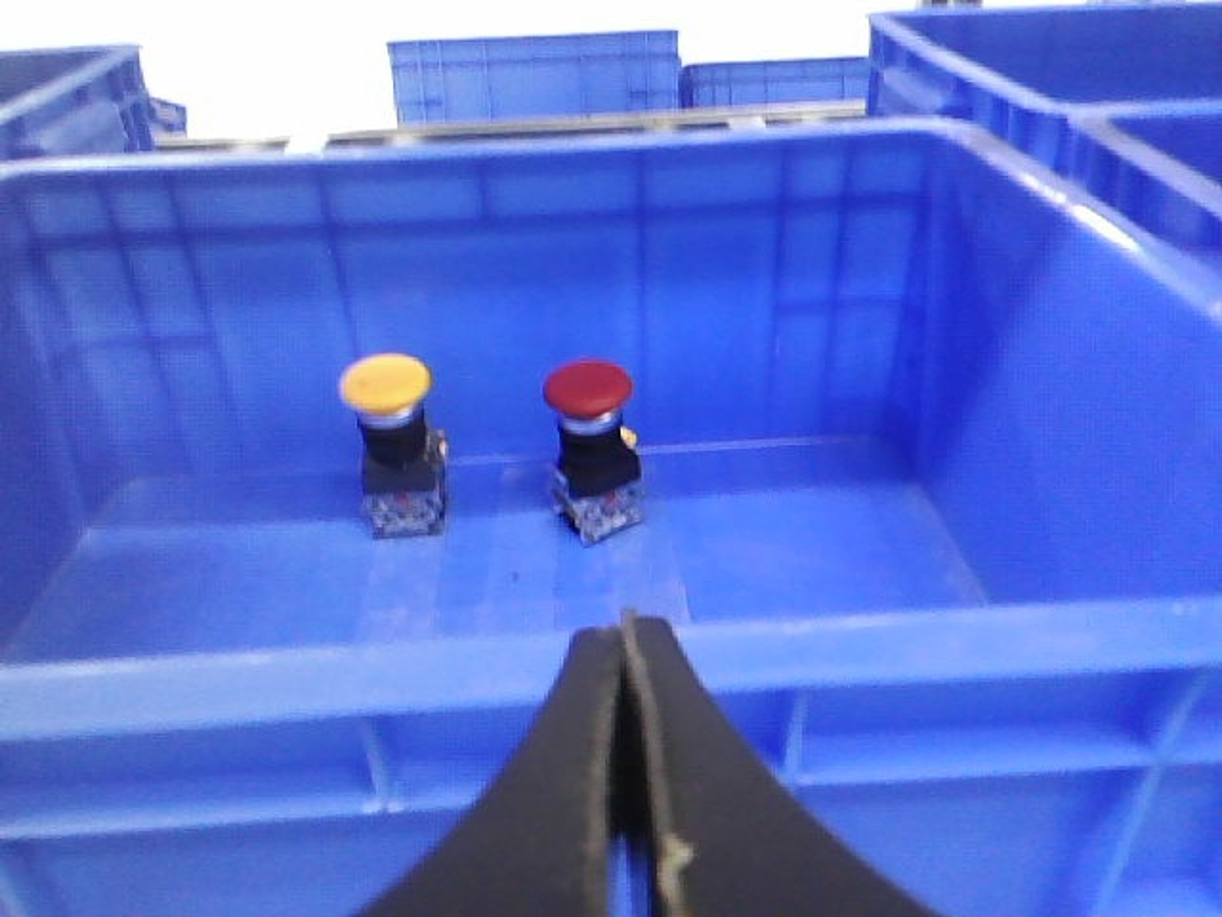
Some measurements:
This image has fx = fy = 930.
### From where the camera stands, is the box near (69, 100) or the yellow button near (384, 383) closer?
The yellow button

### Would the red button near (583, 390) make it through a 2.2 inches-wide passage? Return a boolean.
True

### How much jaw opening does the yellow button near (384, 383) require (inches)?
1.5 inches

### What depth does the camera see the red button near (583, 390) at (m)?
0.385 metres

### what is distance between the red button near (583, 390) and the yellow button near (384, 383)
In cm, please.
8.4 centimetres

